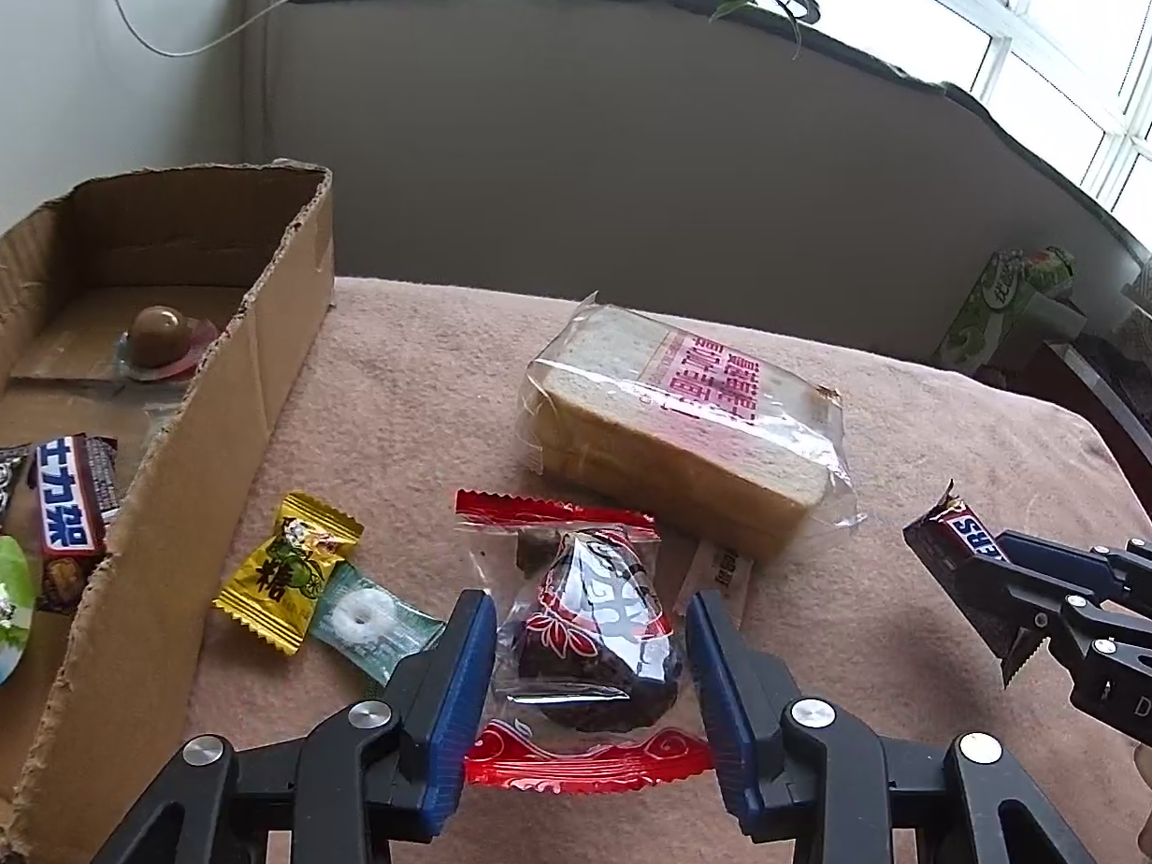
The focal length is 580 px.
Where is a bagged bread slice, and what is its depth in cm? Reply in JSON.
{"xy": [656, 415], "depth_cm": 18.0}
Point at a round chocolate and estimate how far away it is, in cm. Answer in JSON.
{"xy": [158, 335], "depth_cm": 17.5}
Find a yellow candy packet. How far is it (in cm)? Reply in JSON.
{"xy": [272, 593], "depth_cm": 14.1}
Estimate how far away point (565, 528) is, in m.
0.14
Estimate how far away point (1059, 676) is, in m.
0.18
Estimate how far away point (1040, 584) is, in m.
0.14
